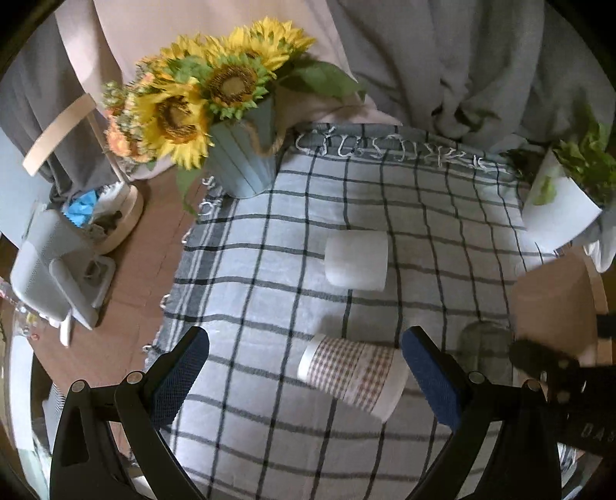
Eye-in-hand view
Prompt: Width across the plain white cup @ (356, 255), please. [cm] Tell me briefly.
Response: Measured across, the plain white cup @ (356, 255) comes to 6.4 centimeters.

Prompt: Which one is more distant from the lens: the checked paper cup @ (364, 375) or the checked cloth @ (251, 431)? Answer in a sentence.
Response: Of the checked paper cup @ (364, 375) and the checked cloth @ (251, 431), the camera is farther from the checked cloth.

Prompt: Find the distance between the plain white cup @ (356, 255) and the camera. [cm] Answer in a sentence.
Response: In camera coordinates, the plain white cup @ (356, 255) has a depth of 23.3 centimeters.

